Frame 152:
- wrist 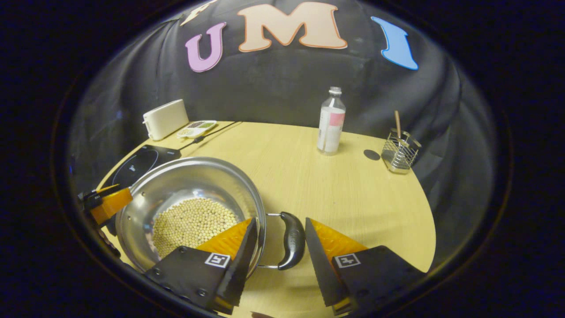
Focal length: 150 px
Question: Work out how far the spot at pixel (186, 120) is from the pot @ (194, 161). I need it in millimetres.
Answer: 584 mm

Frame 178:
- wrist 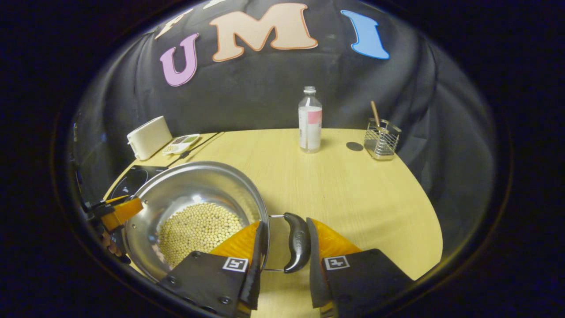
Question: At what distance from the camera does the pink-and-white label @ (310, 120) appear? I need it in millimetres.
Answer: 339 mm

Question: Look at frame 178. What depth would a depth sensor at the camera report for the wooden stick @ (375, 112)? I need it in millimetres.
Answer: 331 mm

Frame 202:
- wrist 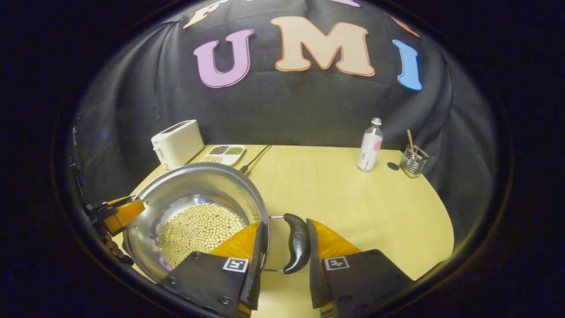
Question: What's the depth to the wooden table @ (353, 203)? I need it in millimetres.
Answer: 327 mm

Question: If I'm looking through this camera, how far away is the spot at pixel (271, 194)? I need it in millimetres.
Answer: 377 mm

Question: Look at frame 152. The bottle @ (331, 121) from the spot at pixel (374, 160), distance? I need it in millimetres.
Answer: 190 mm

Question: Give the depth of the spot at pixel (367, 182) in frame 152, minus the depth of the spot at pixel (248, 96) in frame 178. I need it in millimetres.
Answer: -180 mm

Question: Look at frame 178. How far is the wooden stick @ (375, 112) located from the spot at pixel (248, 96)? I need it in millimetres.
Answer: 443 mm

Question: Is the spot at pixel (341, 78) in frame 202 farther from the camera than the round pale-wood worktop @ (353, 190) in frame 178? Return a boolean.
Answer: true

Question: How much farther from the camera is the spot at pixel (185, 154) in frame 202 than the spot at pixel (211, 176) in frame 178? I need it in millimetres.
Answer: 275 mm

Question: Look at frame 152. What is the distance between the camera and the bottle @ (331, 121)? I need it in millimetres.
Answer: 317 mm

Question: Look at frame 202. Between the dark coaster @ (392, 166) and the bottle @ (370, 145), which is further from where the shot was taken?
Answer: the dark coaster

